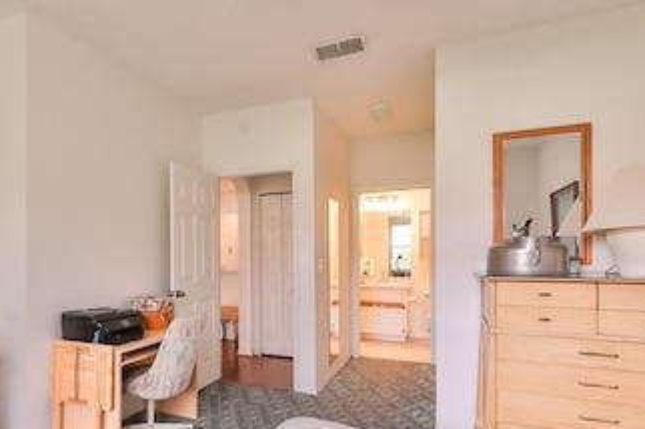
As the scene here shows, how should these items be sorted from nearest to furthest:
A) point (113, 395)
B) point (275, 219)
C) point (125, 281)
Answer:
point (113, 395) < point (125, 281) < point (275, 219)

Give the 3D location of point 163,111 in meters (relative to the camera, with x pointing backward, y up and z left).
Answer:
(-3.65, 0.90, 1.44)

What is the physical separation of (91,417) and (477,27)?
133 inches

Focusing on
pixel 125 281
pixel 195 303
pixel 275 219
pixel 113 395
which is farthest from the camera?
pixel 275 219

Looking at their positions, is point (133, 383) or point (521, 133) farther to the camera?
point (521, 133)

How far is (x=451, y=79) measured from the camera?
10.8 ft

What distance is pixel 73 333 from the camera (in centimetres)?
231

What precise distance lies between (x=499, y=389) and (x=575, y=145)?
1.60 metres

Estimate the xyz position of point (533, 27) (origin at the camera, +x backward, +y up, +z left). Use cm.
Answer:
(-322, 114, -121)

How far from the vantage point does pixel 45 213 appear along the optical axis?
7.70ft

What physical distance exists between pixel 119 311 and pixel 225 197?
374 centimetres

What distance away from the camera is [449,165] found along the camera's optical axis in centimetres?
325

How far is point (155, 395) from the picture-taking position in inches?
95.2

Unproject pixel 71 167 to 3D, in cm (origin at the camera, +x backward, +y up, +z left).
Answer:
(-258, 31, 168)

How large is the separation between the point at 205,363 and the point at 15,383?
179 cm

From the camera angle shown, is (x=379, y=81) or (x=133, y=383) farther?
(x=379, y=81)

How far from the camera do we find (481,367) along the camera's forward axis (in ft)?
9.87

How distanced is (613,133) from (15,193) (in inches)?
141

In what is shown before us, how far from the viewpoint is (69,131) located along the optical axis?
2.58 metres

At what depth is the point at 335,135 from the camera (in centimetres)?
490

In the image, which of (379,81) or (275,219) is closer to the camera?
(379,81)

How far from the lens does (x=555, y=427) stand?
96.4 inches

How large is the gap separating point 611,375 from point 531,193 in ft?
3.88
